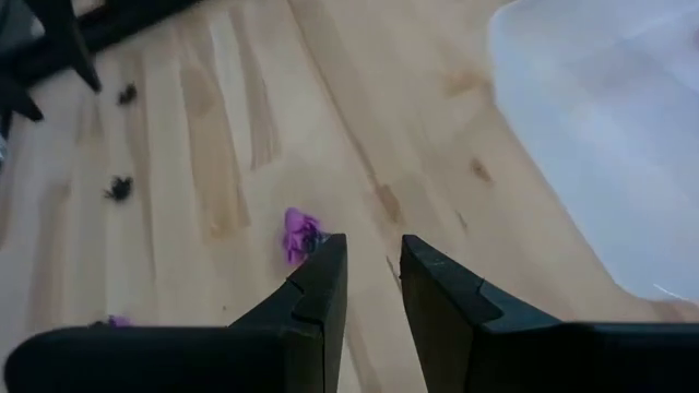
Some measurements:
Question: Guess how far the purple trinket @ <297, 236> is from the lens. [m] No need to be exact.
Answer: 0.24

Question: What distance separates the surface at <92, 233> from the camera (m)? No need to be exact.
Answer: 0.32

Question: Checking: how far is the surface at <369, 179> from the purple trinket @ <297, 236> (m)? No need to be exact.
Answer: 0.07

Question: Depth to the surface at <228, 234>, please. [m] No need to be exact.
Answer: 0.28

Question: What depth would a depth sensor at the camera report for the surface at <355, 322> (m)? No need to be exact.
Answer: 0.22

